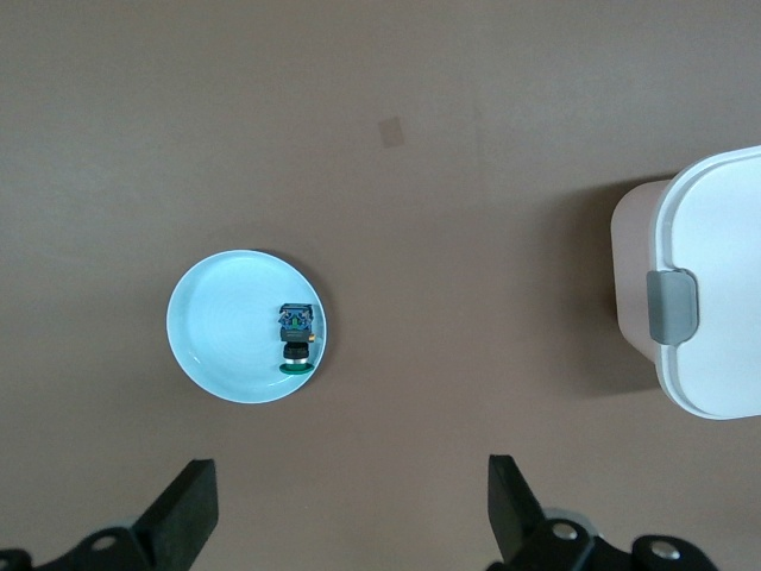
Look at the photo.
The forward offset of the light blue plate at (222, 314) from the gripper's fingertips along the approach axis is 0.382 meters.
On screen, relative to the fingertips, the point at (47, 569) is lower.
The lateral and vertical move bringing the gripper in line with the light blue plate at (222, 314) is 0.182 meters left and 0.000 meters up.
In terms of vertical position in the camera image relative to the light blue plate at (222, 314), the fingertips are further down.
